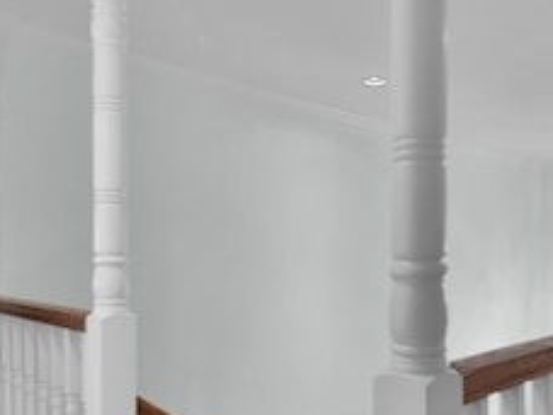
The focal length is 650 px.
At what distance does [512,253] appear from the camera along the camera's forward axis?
657 cm

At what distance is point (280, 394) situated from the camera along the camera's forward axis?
14.3ft

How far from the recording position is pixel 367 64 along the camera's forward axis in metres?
3.80

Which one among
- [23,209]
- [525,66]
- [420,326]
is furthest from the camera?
[525,66]

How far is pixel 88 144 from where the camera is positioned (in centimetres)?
334

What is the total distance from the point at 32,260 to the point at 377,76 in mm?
2238

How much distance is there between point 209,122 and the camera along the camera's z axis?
4.10 m

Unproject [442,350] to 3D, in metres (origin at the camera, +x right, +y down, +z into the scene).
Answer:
(0.28, 0.24, 1.02)

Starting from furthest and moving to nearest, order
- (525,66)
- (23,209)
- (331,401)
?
(331,401) → (525,66) → (23,209)

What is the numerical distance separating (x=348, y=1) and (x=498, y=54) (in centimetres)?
114

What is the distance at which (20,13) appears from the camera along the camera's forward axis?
309 centimetres

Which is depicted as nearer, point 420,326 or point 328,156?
point 420,326

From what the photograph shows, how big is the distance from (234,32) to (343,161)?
1.82 meters

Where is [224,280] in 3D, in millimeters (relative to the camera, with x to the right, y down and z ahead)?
(-301, 472, 4105)

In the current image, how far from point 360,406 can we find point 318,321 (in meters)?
0.84

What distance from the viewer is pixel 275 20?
3.15m

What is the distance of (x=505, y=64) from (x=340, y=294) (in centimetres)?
205

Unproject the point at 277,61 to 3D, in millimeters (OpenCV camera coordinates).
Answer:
(35, -812, 3799)

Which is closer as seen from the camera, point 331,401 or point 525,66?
point 525,66

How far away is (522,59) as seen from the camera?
3618 mm

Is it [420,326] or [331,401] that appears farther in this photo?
[331,401]

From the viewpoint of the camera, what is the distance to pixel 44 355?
2.31 meters

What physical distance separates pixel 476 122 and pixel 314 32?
2399 millimetres
